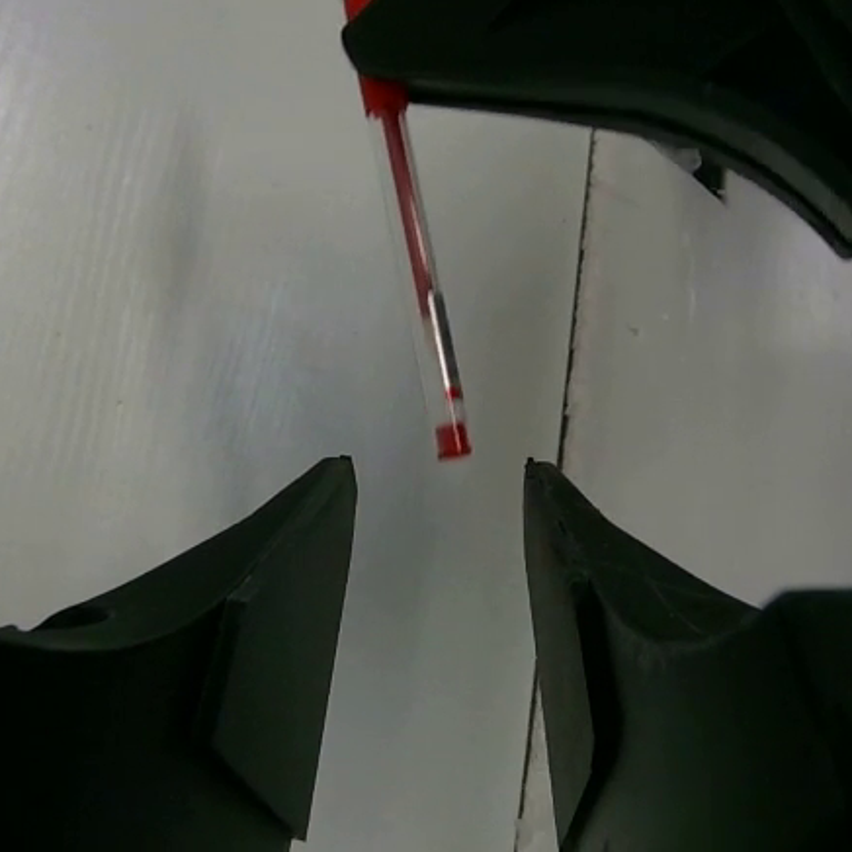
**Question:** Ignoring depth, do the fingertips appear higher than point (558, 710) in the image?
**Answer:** yes

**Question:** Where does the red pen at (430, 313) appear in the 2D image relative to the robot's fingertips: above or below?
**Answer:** above

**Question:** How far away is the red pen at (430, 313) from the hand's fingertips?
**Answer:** 4.5 cm

